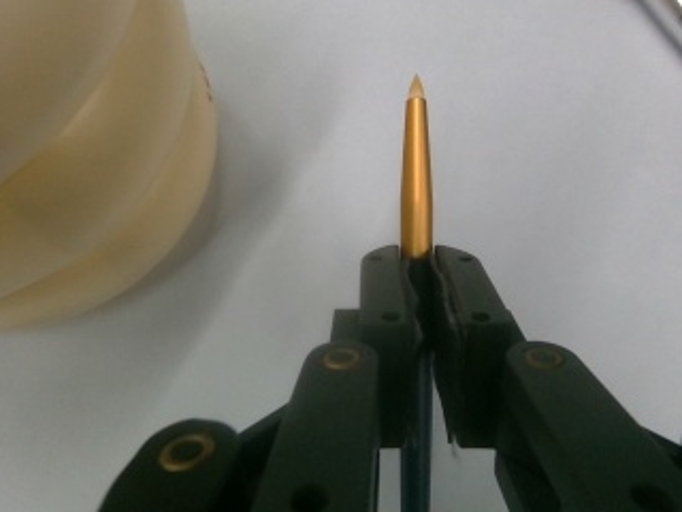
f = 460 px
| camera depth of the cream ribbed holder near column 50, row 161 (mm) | 76 |
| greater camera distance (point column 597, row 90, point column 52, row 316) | point column 597, row 90 |
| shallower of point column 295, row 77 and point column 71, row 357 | point column 71, row 357 |
